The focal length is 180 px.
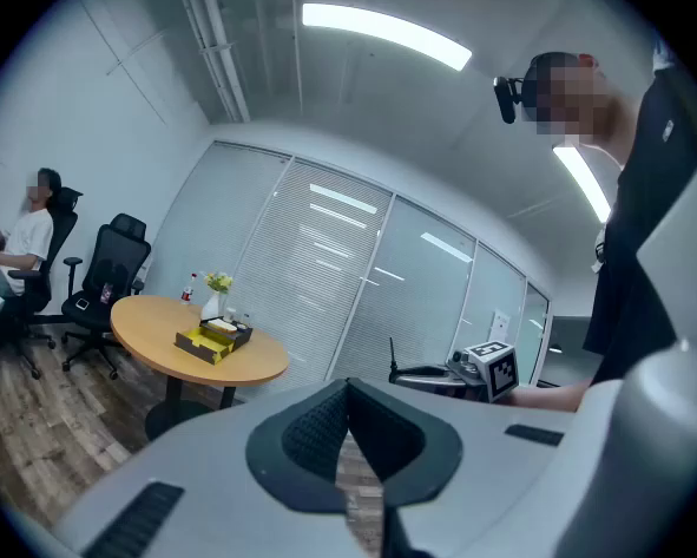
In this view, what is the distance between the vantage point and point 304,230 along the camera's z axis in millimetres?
1541

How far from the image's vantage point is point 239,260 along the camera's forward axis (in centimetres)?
142.3

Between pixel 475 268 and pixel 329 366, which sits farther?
pixel 475 268

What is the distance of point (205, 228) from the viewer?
4.621 ft

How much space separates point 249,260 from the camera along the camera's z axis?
143.7cm

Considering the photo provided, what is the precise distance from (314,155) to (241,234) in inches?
43.76

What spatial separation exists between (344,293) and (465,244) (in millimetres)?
1463

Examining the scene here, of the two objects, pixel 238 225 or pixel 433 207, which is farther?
pixel 433 207

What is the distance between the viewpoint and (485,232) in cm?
188.5

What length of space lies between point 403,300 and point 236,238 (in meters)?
1.638

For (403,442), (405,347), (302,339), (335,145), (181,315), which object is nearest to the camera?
(403,442)

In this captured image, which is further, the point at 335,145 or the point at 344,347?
the point at 335,145

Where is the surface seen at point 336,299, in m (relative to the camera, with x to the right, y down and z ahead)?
(-0.100, 0.172, 1.508)

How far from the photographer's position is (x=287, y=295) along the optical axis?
1452 millimetres

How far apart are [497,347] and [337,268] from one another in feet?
4.501

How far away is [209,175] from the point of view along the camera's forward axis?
146.5 cm

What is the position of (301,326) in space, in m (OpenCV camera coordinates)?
(-0.397, 0.398, 1.437)

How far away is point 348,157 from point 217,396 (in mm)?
2728

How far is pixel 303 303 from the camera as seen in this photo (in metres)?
1.464

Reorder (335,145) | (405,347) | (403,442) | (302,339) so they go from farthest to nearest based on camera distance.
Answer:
(335,145) → (405,347) → (302,339) → (403,442)

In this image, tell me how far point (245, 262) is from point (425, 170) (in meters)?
2.174

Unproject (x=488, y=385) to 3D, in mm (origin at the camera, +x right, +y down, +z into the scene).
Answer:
(199, 147, 190)

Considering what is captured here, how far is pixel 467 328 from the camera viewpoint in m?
1.675
